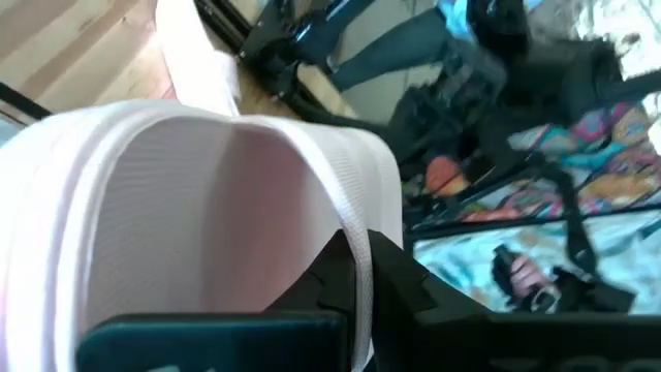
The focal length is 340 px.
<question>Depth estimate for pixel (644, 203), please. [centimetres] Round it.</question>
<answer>190 cm</answer>
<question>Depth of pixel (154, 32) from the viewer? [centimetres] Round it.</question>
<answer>51 cm</answer>
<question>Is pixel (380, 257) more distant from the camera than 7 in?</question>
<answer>no</answer>
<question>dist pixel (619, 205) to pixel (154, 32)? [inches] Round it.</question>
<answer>97 in</answer>
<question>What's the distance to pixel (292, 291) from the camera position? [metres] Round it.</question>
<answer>0.06 m</answer>
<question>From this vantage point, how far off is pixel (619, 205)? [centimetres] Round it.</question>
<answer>195 cm</answer>
